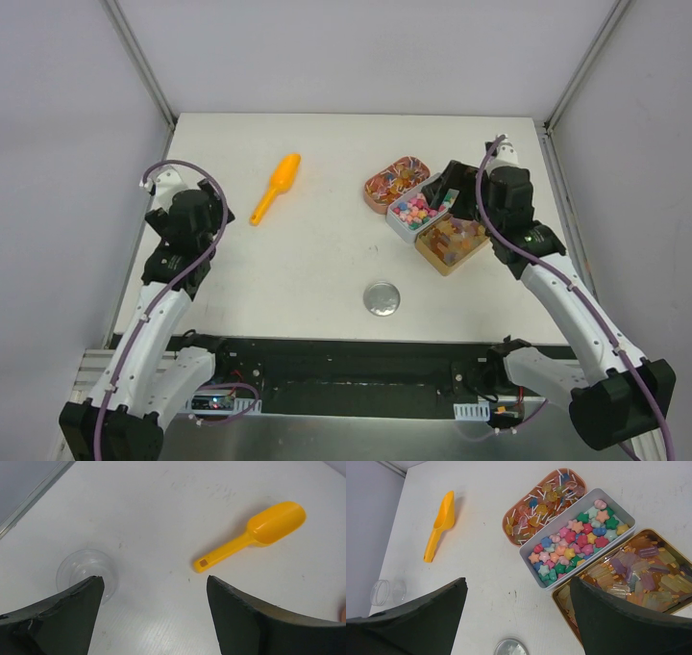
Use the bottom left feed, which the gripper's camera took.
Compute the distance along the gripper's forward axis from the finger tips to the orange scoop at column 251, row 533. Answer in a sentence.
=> The along-axis distance from the fingertips to the orange scoop at column 251, row 533 works out to 17.3 centimetres.
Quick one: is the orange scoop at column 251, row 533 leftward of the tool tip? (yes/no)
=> no
